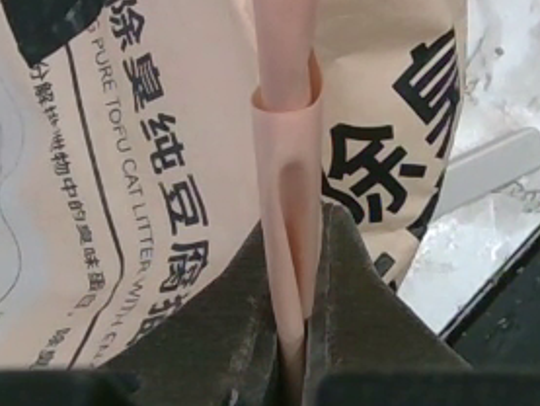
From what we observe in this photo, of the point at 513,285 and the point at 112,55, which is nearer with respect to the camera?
the point at 112,55

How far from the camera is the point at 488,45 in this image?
0.381 metres

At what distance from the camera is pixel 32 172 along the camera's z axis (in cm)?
19.2

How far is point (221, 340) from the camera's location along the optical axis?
0.292ft

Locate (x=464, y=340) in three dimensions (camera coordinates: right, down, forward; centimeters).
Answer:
(8.5, 5.9, 36.7)

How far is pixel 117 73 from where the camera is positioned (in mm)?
164

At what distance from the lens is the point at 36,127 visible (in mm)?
188

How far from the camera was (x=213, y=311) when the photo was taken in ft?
0.319

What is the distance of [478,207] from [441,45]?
22.9cm

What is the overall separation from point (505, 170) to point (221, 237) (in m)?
0.254

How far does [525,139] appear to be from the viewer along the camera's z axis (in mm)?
376

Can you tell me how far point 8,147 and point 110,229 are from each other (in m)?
0.042

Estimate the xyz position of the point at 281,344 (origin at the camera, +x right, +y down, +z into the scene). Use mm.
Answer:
(1, 14, 90)

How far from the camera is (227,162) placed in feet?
0.470

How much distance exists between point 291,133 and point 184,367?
27 millimetres

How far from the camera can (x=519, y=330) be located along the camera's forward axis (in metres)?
0.372

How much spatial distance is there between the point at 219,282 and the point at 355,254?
0.068 feet

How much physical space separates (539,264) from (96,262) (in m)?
0.254

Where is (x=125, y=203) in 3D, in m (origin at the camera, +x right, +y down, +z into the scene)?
(-0.028, 0.000, 0.169)
